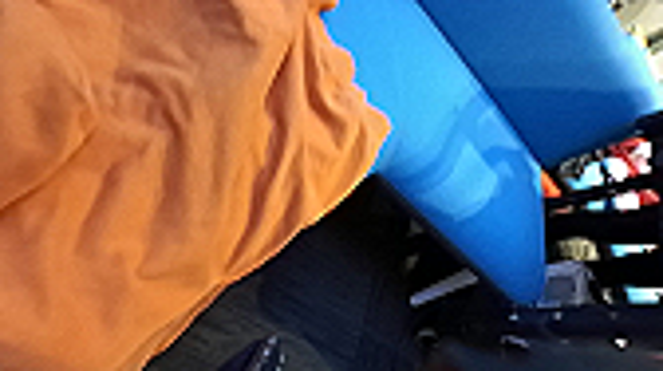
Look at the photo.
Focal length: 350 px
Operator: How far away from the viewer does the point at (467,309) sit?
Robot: about 101.6 cm
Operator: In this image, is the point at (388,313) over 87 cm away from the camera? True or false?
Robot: true
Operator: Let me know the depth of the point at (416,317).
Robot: about 119.4 cm
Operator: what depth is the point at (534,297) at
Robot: about 93.8 cm
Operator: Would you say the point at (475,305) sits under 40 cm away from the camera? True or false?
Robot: false
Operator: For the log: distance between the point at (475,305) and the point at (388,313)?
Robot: about 26.3 cm
